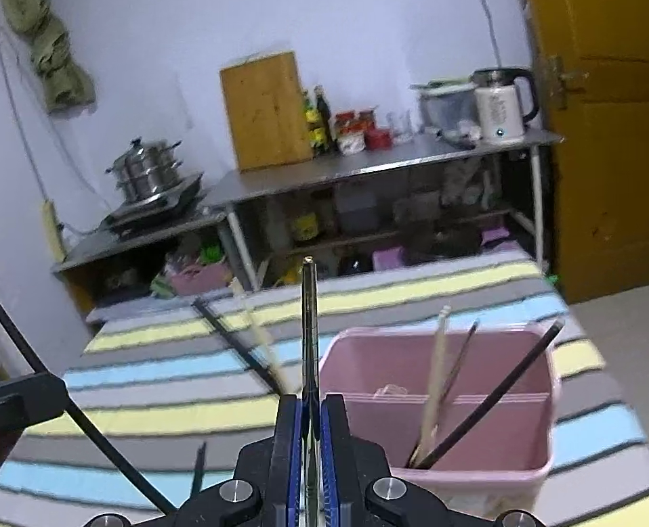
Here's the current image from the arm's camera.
How far off is the surface at (329,288) from the pink plastic divided bin located at (540,390)?
Answer: Roughly 1.5 feet in a straight line.
How far off is the surface at (543,53) from the surface at (571,289)?
Answer: Roughly 3.0 feet in a straight line.
How far off is the surface at (181,30) from the surface at (505,519)?
Answer: Roughly 6.0 feet in a straight line.
How far off is the surface at (214,180) from the surface at (276,98)?
Answer: Roughly 1.5 feet in a straight line.
Distance of the surface at (505,519) from the lens?
Answer: About 0.2 feet.
Say the depth of the pink plastic divided bin located at (540,390).
Answer: Close to 0.7 feet.
Please verify whether the lens is less than 6 feet from the surface at (571,289). (yes/no)
Answer: yes
From this vantage point, how far off is the surface at (543,53)?
Answer: About 3.7 feet.
